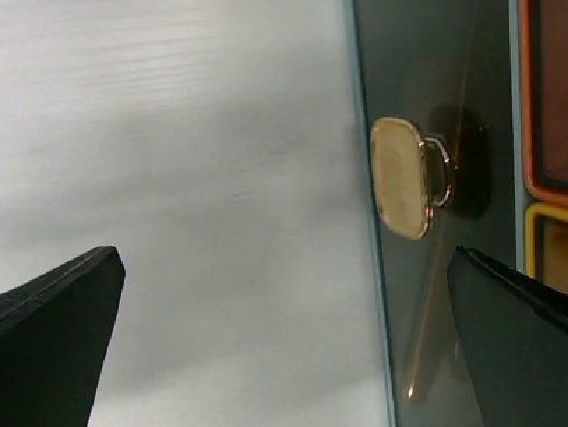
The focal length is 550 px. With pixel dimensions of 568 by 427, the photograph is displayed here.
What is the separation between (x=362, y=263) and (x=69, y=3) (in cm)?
14.4

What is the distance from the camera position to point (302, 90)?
19.8 cm

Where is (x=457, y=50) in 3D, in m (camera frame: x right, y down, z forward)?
(0.049, -0.046, 0.154)

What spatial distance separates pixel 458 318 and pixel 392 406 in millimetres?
122

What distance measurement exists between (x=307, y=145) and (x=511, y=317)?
11.2cm

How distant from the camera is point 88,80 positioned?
0.168m

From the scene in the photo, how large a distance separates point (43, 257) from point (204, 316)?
0.060 metres

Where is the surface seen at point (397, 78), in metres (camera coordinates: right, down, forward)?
(0.038, -0.045, 0.183)

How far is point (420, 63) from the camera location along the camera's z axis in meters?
0.170

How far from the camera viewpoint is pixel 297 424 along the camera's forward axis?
234mm

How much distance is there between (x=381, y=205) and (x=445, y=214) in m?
0.021

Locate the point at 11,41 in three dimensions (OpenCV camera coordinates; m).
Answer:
(-0.079, -0.050, 0.157)

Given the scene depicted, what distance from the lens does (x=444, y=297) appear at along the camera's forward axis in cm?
19.3

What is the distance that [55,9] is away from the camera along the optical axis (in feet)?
0.522

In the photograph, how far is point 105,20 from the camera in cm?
16.5

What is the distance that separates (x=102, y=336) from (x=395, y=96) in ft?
0.391

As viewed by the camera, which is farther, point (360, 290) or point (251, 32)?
point (360, 290)

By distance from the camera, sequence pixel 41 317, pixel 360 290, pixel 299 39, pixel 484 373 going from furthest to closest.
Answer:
pixel 360 290, pixel 299 39, pixel 484 373, pixel 41 317

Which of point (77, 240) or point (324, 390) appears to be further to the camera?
point (324, 390)

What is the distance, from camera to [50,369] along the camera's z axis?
0.356 feet

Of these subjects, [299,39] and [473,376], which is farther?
[299,39]

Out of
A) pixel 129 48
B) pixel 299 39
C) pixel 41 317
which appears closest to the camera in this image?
pixel 41 317

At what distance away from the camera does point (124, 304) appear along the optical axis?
19.0 cm
